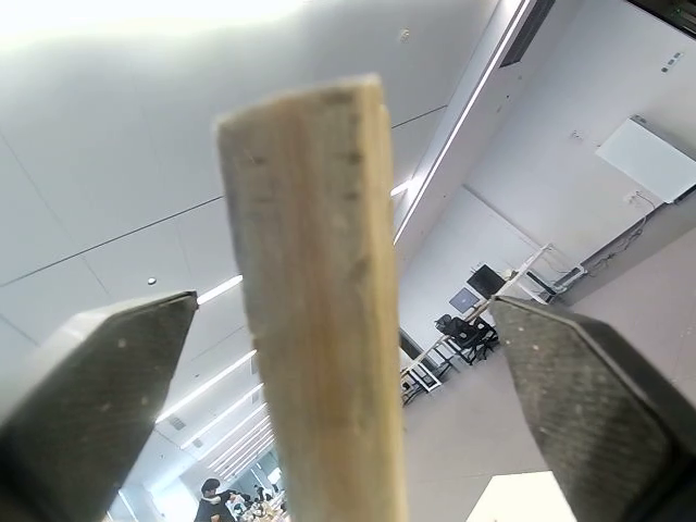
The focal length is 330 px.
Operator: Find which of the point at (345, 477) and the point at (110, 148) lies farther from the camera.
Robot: The point at (110, 148).
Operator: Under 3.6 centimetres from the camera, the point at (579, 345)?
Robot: No.
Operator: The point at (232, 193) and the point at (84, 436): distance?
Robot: 5.8 centimetres.
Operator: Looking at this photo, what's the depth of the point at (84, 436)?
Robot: 6.5 centimetres.
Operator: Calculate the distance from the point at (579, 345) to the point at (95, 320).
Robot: 10.4 centimetres.
